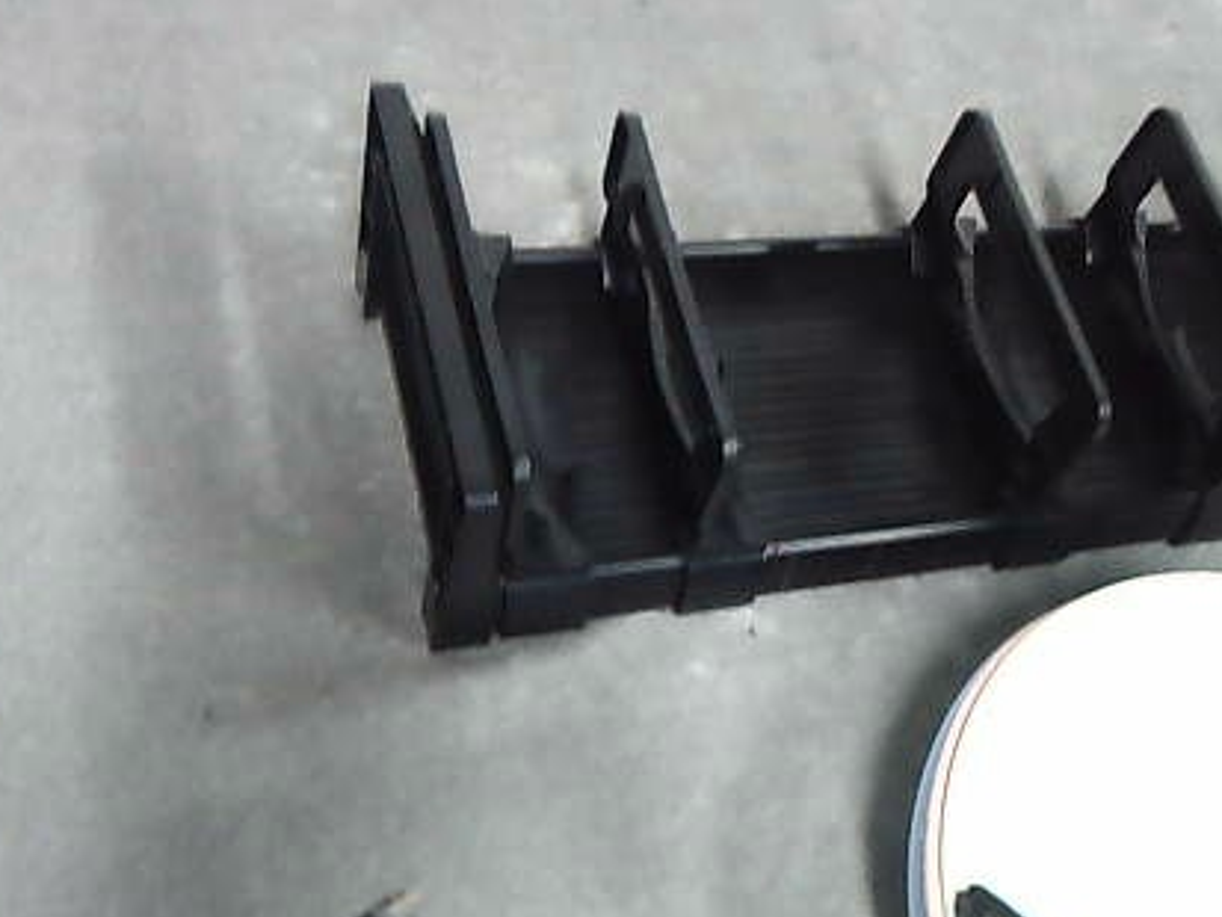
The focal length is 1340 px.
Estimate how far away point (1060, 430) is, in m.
0.372
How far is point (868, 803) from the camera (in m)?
0.370
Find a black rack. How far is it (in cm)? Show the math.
Position in the image: (655, 424)
Edge pixels: (985, 116), (985, 563)
Span in pixels = 563 − 116 = 447 px
True span ≈ 13.0 cm
Distance from the camera = focal length × true span / span in pixels = 1340 × 13.0 / 447 = 39.0 cm
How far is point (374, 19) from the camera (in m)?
0.443
